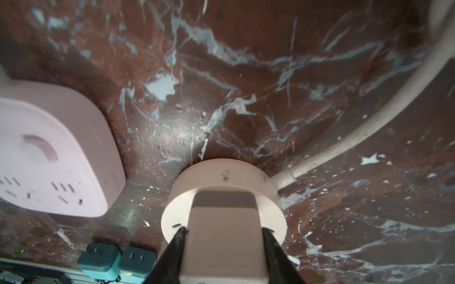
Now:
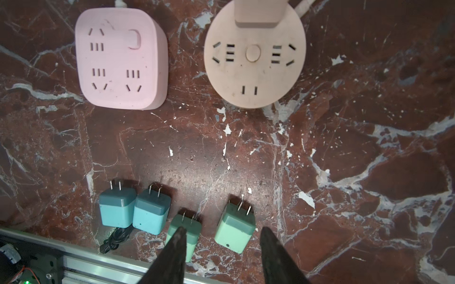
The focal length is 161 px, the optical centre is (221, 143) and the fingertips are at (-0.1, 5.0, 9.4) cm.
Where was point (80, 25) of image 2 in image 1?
out of view
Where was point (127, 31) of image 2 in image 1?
[20, 142]
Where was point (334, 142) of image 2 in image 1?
[335, 228]
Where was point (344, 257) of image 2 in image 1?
out of view
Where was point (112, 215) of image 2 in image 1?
[97, 276]
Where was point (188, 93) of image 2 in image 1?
[156, 178]
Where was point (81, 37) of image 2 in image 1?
out of view
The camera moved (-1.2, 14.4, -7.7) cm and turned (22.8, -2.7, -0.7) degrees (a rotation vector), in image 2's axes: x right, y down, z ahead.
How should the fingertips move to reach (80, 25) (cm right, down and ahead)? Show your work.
In image 1: out of view, so can't triangulate
Estimated depth: about 17.7 cm
Right of the camera: about -15.6 cm
Down from the camera: about -12.2 cm
From the fingertips = (right, down, depth) - fingertips = (-15.6, -12.2, 17.7) - (-0.1, 5.0, 9.4) = (-15.5, -17.2, 8.3) cm
Between the fingers? no
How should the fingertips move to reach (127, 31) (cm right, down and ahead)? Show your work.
In image 1: (20, 142)
Lens distortion: small
Corrected for the turn = (20, 142) rotated by (-22.8, 2.7, 0.7) degrees = (24, 205)
Shift in y = 205 - 31 = 174 px
Pixels from centre = 205 - 143 = 62 px
Depth = (focal length * move down - pixels from centre * move ahead) / shift = (161 * 14.4 - 62 * (-7.7)) / 174 = (2318.4 - (-477.4)) / 174 = 2795.8 / 174 = 16.1 cm
Right of the camera: about -9.5 cm
Down from the camera: about -10.5 cm
From the fingertips = (right, down, depth) - fingertips = (-9.5, -10.5, 16.1) - (-0.1, 5.0, 9.4) = (-9.4, -15.5, 6.7) cm
Between the fingers? no
